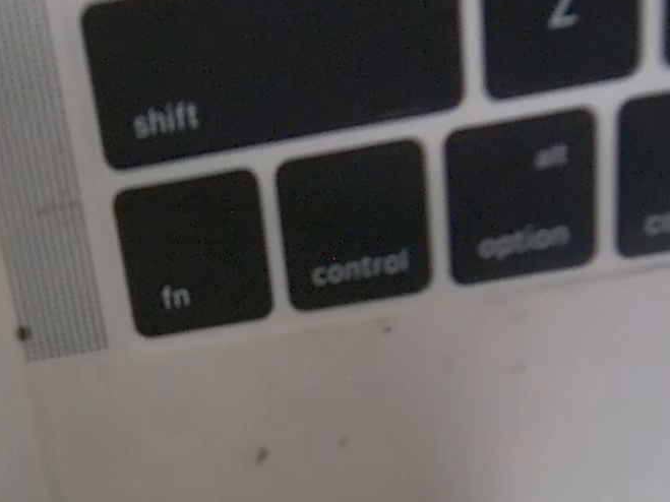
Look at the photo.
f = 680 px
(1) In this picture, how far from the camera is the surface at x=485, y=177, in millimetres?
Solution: 85 millimetres or so.
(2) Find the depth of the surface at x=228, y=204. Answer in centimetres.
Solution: Approximately 8.1 centimetres.
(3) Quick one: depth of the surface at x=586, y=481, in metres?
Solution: It's about 0.093 metres away.
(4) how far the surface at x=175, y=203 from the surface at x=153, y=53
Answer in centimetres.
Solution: My estimate is 1.5 centimetres.
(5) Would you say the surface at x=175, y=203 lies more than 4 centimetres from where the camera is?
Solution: yep
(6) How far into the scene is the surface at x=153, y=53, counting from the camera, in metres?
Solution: 0.078 metres.
